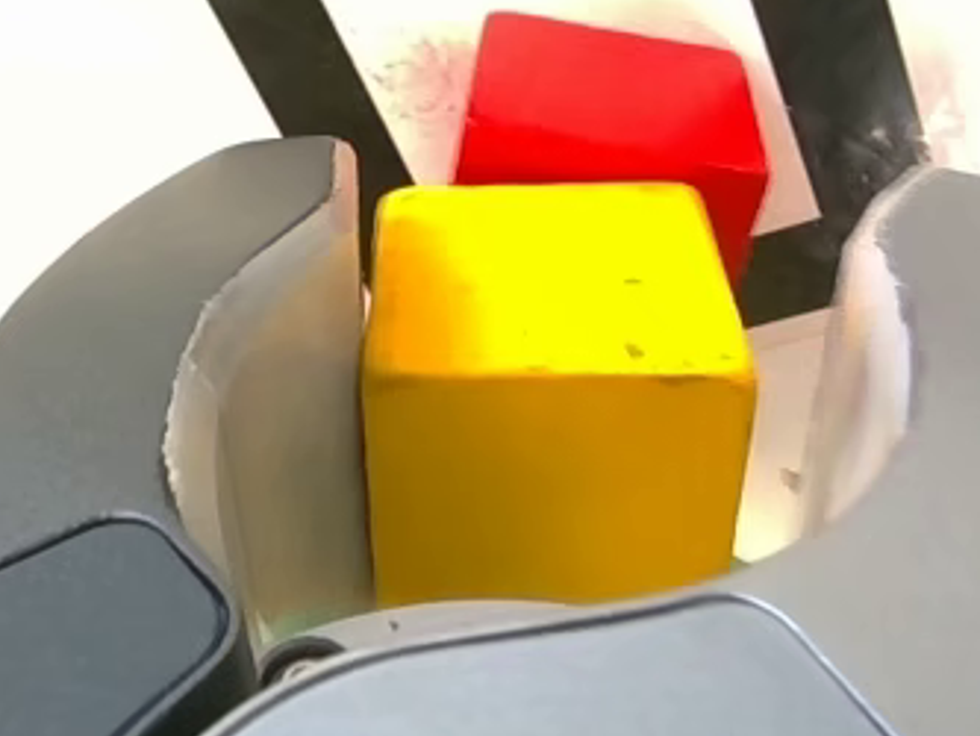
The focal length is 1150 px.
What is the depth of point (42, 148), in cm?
21.2
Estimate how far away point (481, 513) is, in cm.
11.9
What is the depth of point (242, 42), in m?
0.193
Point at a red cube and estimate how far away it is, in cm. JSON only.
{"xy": [613, 110], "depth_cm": 15.7}
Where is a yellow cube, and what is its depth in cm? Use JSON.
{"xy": [554, 390], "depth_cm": 11.1}
